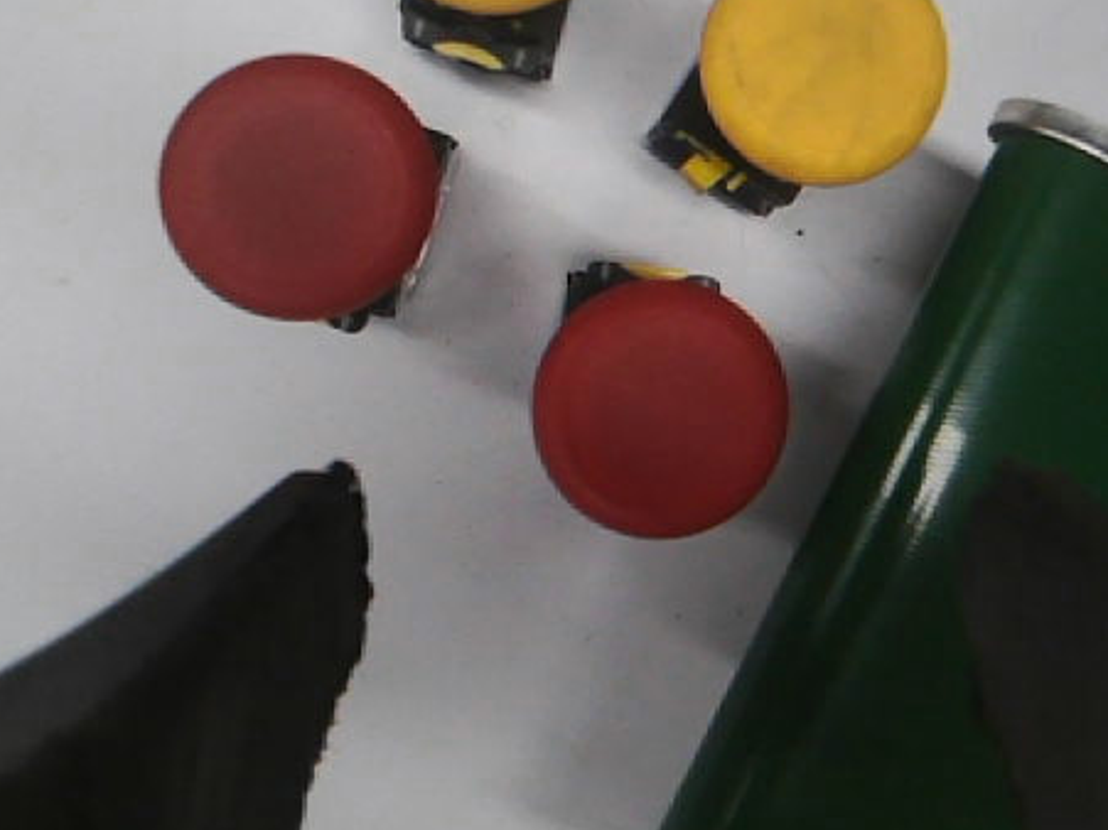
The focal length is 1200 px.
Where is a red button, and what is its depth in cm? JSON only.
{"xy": [300, 173], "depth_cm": 17.2}
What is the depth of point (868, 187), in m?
0.258
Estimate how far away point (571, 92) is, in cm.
25.0
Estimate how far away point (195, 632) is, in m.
0.085
